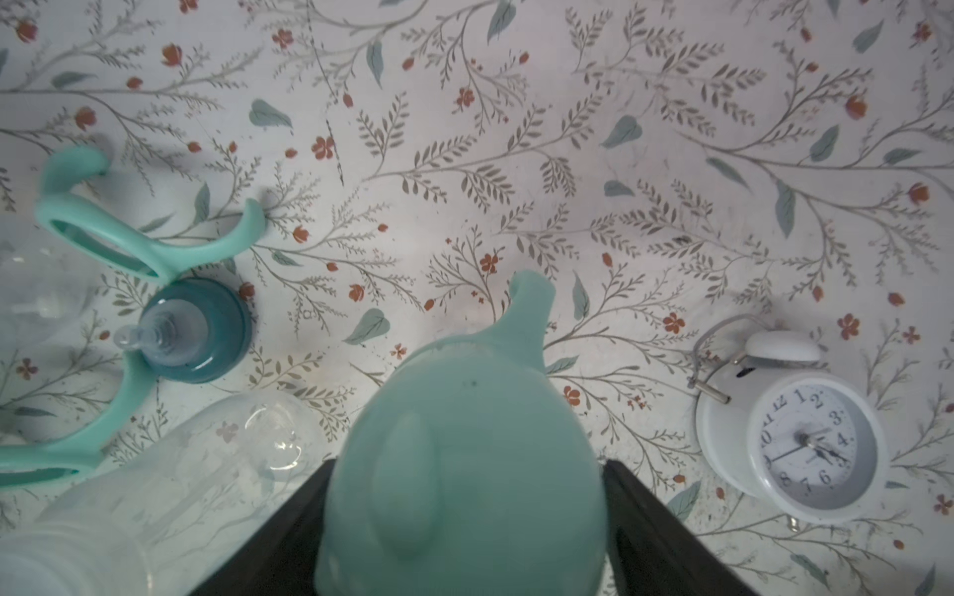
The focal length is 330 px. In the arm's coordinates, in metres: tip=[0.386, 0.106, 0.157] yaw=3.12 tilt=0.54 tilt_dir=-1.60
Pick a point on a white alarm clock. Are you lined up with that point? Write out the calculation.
White alarm clock: pixel (790, 433)
Going straight down, the gripper lands at: (473, 384)
Offset right in the picture ~ 0.193 m
Offset up in the picture ~ -0.019 m
Picture right, in the arm's axes = (cos(yaw), sin(yaw)) = (cos(3.12), sin(3.12)) = (-1.000, 0.022)
Picture up, in the arm's axes = (-sin(yaw), cos(yaw)) = (-0.022, -1.000)
Move = offset right * picture right + offset up * picture up = 0.193 * (-1.000, 0.022) + (-0.019) * (-0.022, -1.000) = (-0.193, 0.023) m
New position = tip + move = (0.386, 0.106) + (-0.193, 0.023) = (0.193, 0.129) m
Length of the move = sqrt((-0.193)**2 + 0.023**2) = 0.194 m
Lined up (within 0.02 m)? 0.194 >= 0.02, so no
